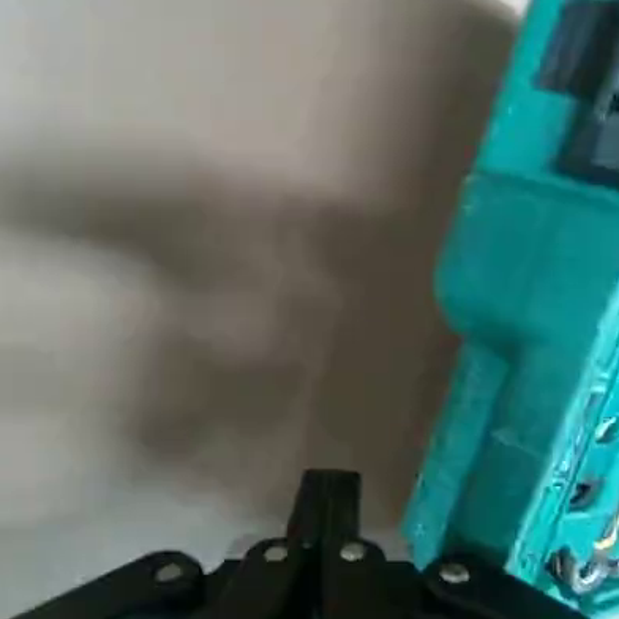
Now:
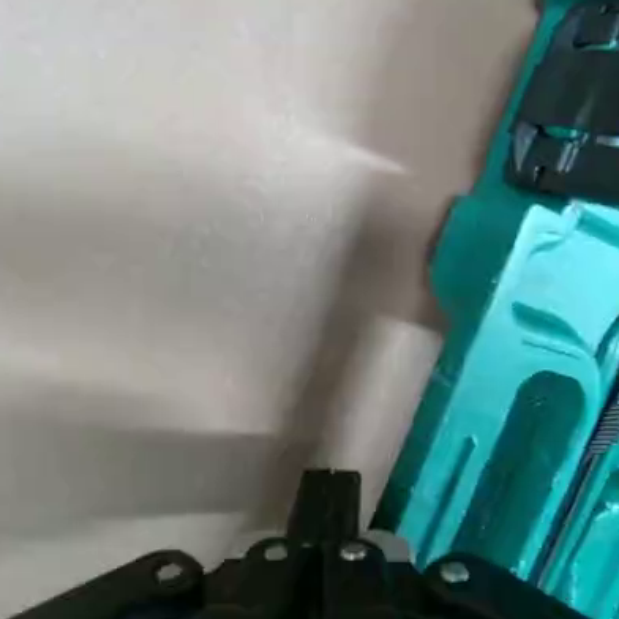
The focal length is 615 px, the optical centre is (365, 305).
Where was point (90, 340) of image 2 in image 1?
out of view
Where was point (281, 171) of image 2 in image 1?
[42, 118]
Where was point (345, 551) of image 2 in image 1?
on the gripper
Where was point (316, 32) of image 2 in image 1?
[53, 5]
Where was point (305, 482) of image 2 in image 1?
on the gripper
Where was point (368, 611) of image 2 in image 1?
on the gripper
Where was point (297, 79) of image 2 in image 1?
[43, 44]
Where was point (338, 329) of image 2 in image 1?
[118, 244]
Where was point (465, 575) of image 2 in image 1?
on the gripper
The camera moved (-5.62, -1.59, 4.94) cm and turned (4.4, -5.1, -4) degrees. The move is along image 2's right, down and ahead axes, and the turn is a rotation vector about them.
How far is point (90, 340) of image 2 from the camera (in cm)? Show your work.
Same point in image 1: out of view, so can't triangulate
Depth by eye ≈ 13.5 cm
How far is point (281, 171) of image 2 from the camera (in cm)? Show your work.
Same point in image 1: (42, 118)
Lens distortion: small
Without the rotation = (42, 118) rotated by (-4.4, 5.1, 4) degrees = (126, 156)
Parallax in x = 126 - 281 = -155 px
Pixels from centre = 126 - 365 = -239 px
Depth = (focal length · move right - pixels from centre · move ahead) / parallax = (615 · (-5.62) - (-239) · 4.94) / (-155) = (-3456.3 - (-1180.66)) / (-155) = -2275.64 / (-155) = 14.7 cm
